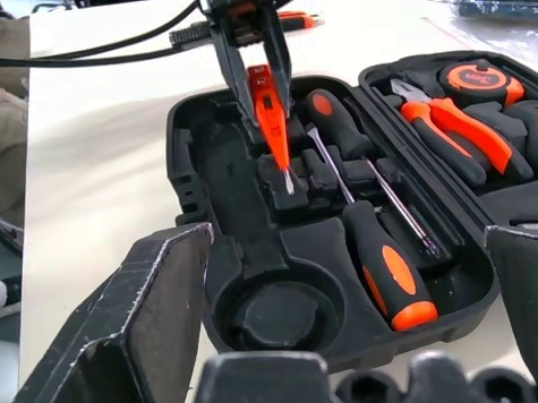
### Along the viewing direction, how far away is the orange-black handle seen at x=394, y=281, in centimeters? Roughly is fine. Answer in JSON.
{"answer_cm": 21}

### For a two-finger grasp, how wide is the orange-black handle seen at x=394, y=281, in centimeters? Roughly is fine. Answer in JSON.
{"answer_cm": 2}

